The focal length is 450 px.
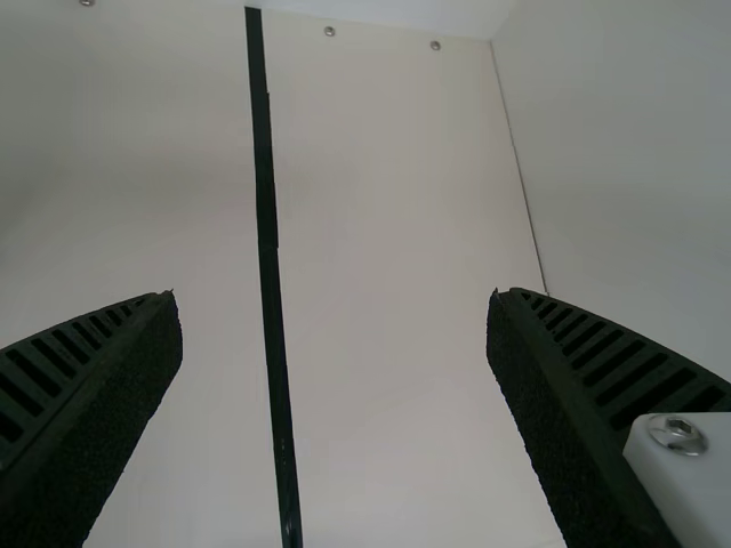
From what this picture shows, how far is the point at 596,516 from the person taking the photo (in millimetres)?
62

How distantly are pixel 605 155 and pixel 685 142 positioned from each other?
0.263 ft

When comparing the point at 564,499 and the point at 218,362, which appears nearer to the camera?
the point at 564,499

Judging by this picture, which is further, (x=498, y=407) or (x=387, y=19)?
(x=387, y=19)

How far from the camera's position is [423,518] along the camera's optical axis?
0.407 metres

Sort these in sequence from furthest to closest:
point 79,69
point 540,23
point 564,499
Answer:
point 540,23 → point 79,69 → point 564,499

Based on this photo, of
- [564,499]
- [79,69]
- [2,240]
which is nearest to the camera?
[564,499]

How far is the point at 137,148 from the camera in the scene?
0.428 m

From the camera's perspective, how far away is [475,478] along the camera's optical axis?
43.2 centimetres

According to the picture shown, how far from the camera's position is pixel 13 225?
1.246 ft

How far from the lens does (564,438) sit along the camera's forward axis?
0.073 m

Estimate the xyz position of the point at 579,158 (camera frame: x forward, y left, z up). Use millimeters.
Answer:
(469, -224, 121)

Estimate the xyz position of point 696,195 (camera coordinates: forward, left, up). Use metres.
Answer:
(0.357, -0.265, 0.062)

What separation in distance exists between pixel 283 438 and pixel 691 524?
0.376 meters

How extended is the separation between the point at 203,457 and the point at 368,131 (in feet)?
1.211

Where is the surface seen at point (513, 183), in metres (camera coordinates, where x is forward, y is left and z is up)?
(0.549, -0.180, 0.111)

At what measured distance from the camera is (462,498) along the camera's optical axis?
1.386 feet

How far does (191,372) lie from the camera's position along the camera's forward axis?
0.387 m

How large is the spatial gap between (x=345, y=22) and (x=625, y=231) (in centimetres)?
39.9

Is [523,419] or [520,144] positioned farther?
[520,144]

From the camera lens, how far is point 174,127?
44.5 cm

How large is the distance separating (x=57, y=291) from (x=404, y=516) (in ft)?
1.184

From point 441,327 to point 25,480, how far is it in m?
0.425
